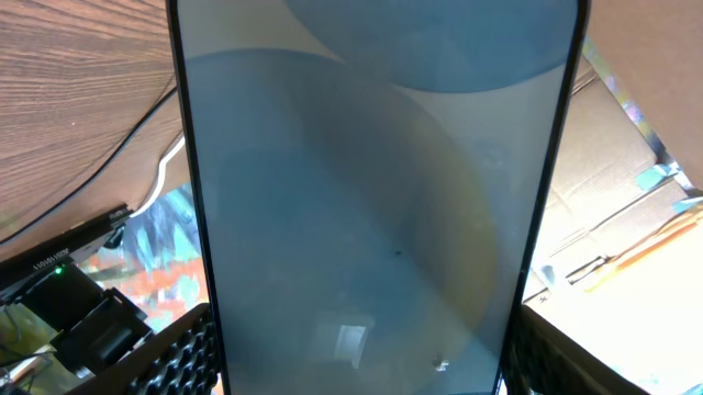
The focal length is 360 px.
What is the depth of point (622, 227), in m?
0.85
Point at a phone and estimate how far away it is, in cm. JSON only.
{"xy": [375, 108], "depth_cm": 6.9}
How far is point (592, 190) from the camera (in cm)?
83.0
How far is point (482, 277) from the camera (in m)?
0.08
